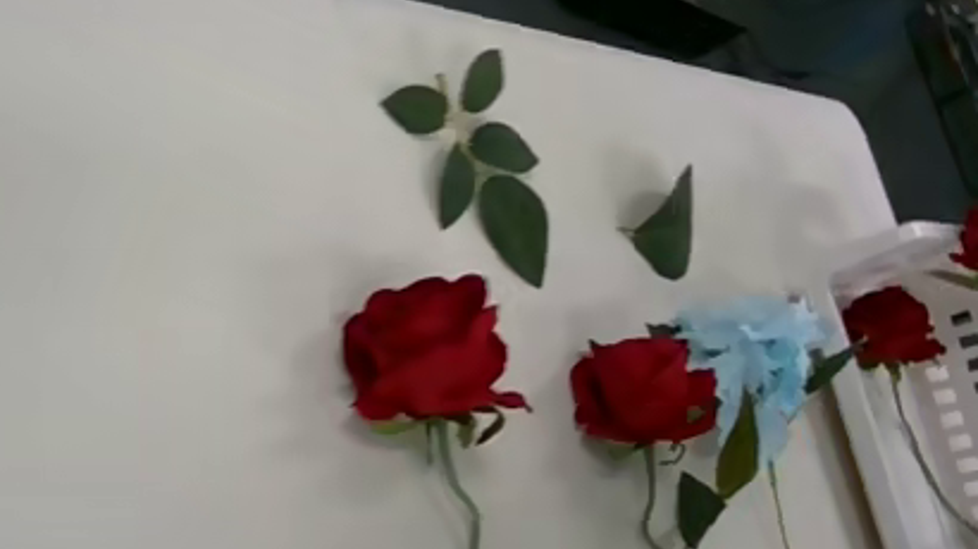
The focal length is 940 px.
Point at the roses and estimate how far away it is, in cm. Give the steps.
Position in the image: (428, 352)
Opposite edges: (344, 365), (501, 339)
Apparent size = sqrt((501 - 344)**2 + (365 - 339)**2) = 159 px
True size ~ 7.8 cm
Depth = focal length * true size / apparent size = 940 * 7.8 / 159 = 46.1 cm
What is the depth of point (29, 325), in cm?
36.1
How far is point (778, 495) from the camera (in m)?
0.733
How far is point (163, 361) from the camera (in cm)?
39.6
